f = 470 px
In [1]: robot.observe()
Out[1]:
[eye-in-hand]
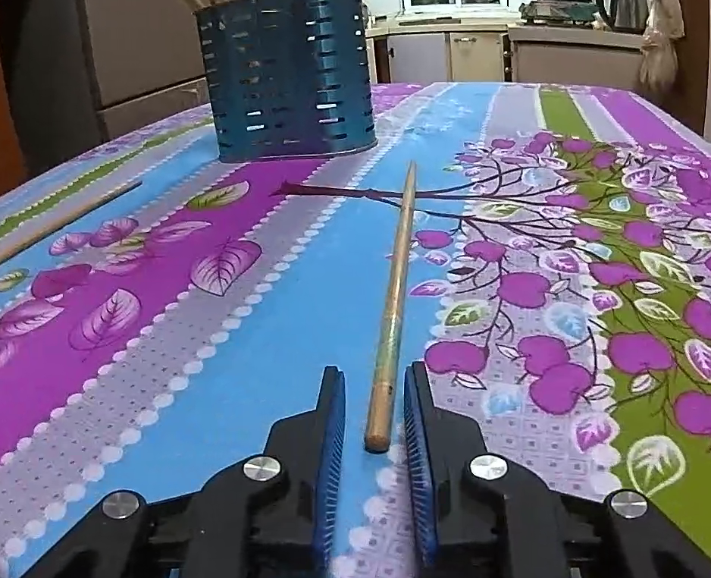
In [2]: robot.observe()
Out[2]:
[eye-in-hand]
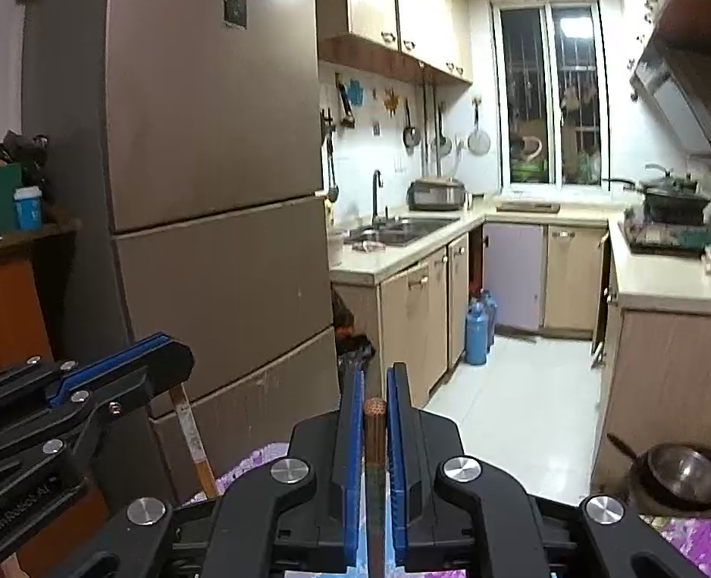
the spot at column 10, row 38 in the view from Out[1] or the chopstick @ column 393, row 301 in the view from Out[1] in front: The chopstick @ column 393, row 301 in the view from Out[1].
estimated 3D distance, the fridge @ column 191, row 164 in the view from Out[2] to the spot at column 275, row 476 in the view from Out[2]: 0.809m.
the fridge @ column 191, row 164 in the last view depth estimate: 0.794m.
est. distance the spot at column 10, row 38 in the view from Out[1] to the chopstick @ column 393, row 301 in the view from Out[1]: 1.255m.
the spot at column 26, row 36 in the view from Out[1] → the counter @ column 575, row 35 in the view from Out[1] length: 1.571m.
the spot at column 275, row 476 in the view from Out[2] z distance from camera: 0.082m.
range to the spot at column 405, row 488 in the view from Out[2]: 0.081m.
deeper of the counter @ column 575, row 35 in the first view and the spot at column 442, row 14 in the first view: The spot at column 442, row 14 in the first view.
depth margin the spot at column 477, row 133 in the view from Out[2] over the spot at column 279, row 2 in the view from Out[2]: 2.171m.
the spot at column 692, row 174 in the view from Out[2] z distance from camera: 1.988m.
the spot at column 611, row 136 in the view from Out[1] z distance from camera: 0.349m.
